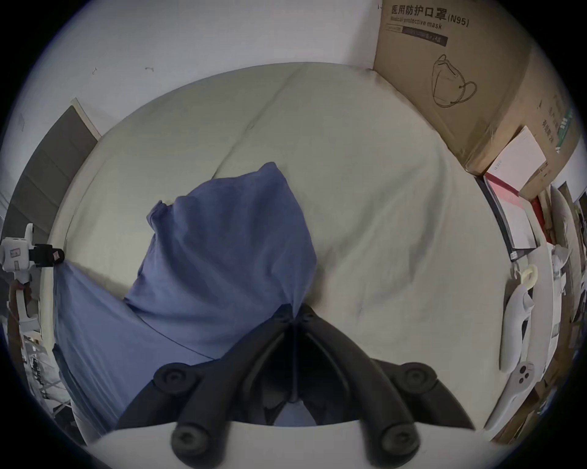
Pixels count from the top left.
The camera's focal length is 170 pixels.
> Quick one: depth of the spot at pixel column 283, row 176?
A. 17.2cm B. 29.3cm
A
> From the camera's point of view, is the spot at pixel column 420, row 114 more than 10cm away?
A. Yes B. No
A
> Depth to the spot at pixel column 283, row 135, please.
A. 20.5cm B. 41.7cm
A
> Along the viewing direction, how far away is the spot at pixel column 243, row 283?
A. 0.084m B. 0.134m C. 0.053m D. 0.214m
B
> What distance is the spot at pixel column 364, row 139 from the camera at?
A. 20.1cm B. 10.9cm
A
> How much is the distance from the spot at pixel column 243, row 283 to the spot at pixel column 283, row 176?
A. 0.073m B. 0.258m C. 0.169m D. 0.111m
D
